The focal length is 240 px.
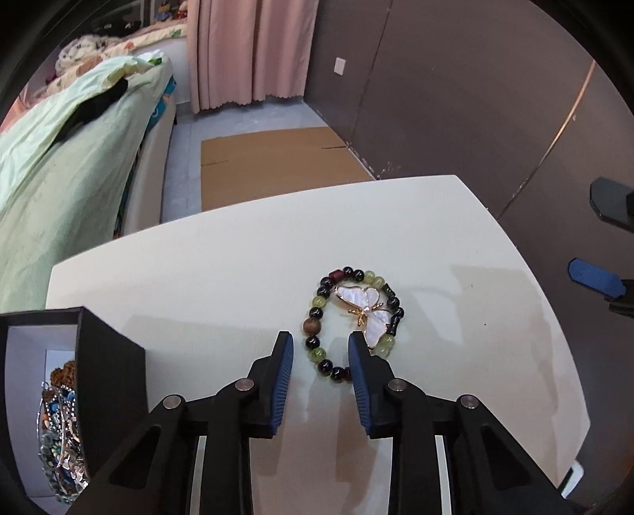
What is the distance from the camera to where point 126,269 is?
133mm

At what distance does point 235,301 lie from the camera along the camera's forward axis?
136mm

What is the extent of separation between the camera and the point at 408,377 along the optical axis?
0.127m

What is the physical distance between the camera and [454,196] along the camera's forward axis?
0.224 m

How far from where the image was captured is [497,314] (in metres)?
0.157

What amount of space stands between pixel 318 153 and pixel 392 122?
377 mm

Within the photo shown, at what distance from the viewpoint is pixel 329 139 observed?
1.084m

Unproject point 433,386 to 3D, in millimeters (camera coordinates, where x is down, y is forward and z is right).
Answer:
(68, 126, 70)

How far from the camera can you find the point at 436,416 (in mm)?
64

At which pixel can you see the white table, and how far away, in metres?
(222, 277), 0.143 metres

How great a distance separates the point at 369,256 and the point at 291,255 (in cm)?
5.4

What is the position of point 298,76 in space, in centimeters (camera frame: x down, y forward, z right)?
(-122.7, 113.1, -12.8)

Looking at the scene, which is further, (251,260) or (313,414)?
(251,260)

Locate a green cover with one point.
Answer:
(59,170)

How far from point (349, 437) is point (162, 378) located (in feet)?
0.346

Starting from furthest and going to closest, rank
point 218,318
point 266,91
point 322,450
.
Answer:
point 266,91 → point 218,318 → point 322,450

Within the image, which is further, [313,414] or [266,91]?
[266,91]

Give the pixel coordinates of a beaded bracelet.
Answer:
(356,321)

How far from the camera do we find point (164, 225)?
0.156m

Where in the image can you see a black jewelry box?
(106, 376)

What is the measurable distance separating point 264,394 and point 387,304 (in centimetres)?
9.7

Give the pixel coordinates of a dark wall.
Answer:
(455, 99)
